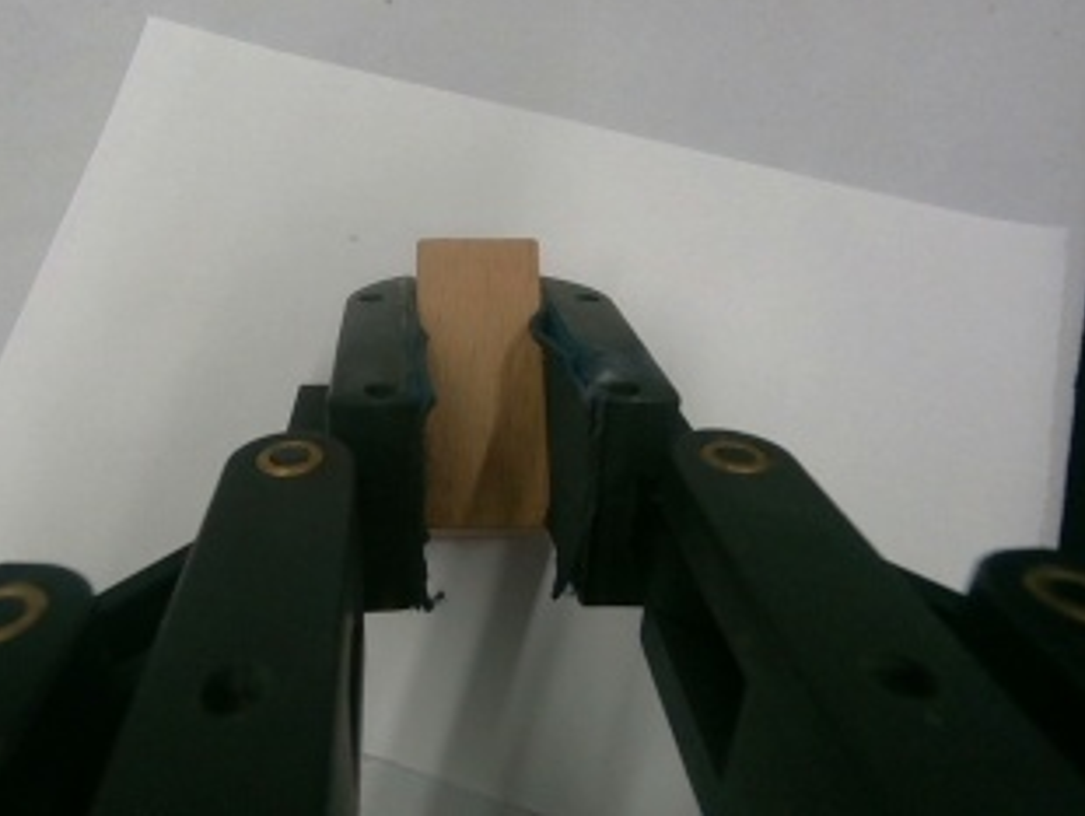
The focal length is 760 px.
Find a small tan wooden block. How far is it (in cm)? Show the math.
Pixel: (477, 271)
Endpoints: (476, 241), (489, 531)
Span in the image = √((489 − 476)² + (531 − 241)²) = 290 px
Real span ≈ 3.8 cm
Distance from the camera = focal length × real span / span in the image = 760 × 3.8 / 290 = 10.0 cm
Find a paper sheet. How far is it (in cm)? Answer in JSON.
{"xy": [845, 313], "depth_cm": 11.4}
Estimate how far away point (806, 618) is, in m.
0.058
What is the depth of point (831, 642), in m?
0.055
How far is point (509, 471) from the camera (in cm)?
9.8
